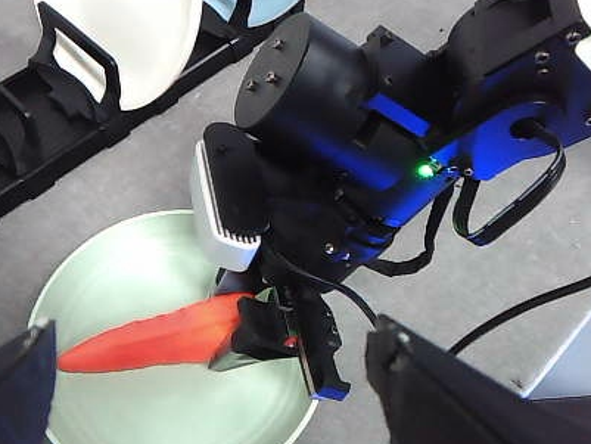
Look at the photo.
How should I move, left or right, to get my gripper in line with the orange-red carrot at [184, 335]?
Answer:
Left!
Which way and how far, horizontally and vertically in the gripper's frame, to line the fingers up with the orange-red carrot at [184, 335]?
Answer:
You'd move 0.7 inches left and 5.7 inches down.
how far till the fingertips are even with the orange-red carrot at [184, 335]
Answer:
9.4 inches along the approach axis.
